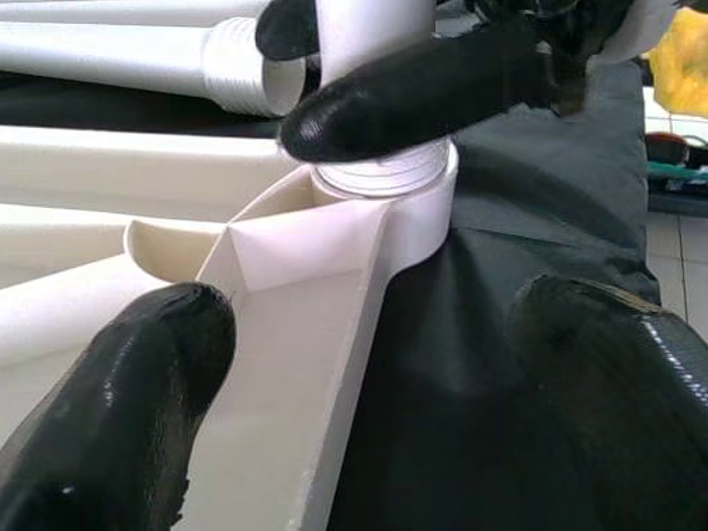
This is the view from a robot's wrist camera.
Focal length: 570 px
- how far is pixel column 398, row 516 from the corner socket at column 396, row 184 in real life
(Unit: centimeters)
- Around 10.3 cm
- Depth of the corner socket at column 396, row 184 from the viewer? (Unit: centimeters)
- Around 19.5 cm
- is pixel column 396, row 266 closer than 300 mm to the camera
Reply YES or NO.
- YES
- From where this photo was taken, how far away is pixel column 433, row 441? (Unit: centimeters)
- Around 17.3 cm
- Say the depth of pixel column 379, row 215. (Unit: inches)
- Around 7.7 in
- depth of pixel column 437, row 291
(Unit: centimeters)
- Around 22.0 cm
